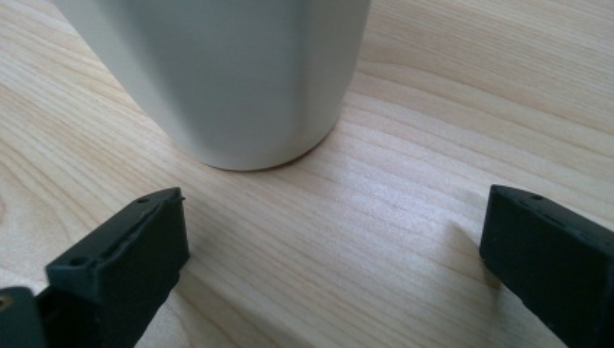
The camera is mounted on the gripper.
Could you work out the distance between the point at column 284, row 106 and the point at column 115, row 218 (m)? 0.047 m
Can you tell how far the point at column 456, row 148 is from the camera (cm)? 11.6 cm
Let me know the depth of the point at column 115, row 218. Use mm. 66 mm
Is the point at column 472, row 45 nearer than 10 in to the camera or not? yes
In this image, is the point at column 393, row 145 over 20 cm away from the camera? no
